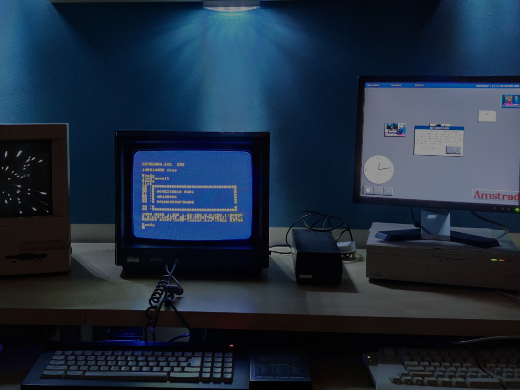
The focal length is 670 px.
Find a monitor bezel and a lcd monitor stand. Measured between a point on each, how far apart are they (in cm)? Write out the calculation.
Monitor bezel: pixel (445, 203), depth ≈ 140.2 cm
Lcd monitor stand: pixel (437, 231), depth ≈ 142.5 cm
Offset in the image plane ≈ 6.0 cm
Depth offset = 142.5 - 140.2 = 2.3 cm
Total distance = √(offset in the image plane² + depth offset²) = √(6.0² + 2.3²) = 6.4 cm
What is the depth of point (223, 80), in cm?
166.6
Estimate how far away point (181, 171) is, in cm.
140.6
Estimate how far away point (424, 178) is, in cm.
141.4
